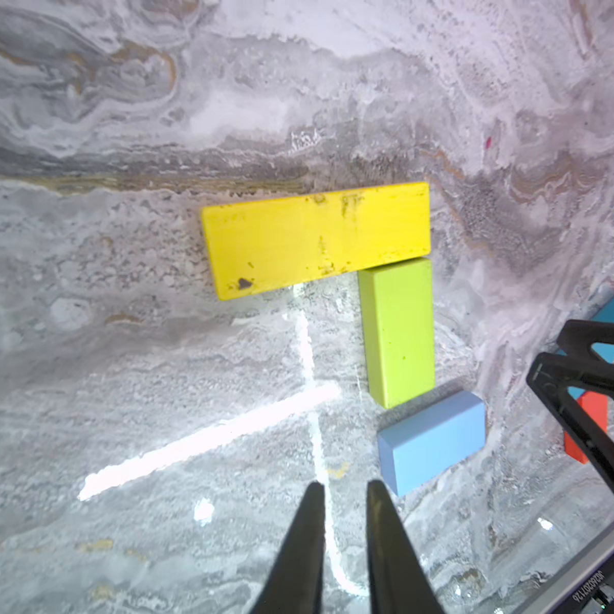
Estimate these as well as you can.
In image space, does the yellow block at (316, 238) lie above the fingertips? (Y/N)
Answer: Y.
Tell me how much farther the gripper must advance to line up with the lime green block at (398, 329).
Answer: Around 66 mm to go.
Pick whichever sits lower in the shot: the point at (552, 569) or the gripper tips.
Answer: In the shot, the point at (552, 569) appears lower than the gripper tips.
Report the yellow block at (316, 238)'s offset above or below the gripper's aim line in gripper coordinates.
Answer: Shift 51 mm up.
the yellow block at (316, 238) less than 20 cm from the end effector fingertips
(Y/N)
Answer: Y
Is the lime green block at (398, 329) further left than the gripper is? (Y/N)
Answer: N
